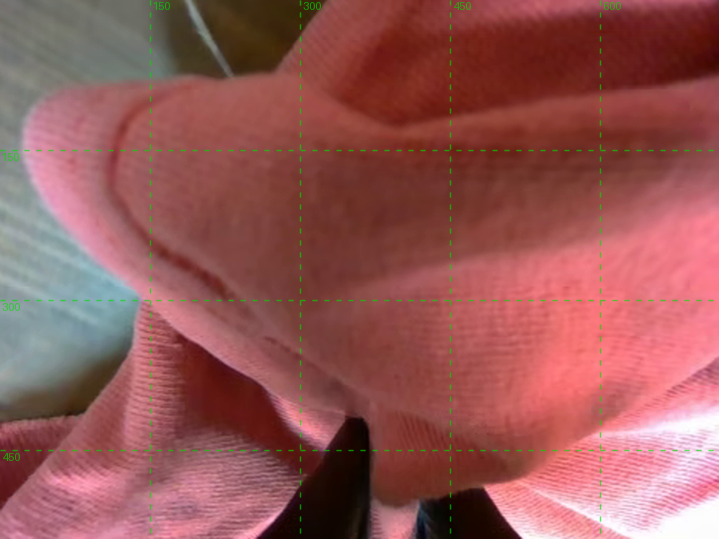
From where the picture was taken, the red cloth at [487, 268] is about 6.4 centimetres away.
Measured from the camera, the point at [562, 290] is 6.5 centimetres away.
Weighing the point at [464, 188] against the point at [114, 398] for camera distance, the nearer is the point at [464, 188].
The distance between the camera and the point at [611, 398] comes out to 7.3 centimetres.
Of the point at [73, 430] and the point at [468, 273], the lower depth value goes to the point at [468, 273].
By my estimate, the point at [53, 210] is 7.4 centimetres from the camera.
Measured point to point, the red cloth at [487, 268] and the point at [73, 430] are 8.3 centimetres apart.
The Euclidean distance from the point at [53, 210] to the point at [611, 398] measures 8.6 centimetres.
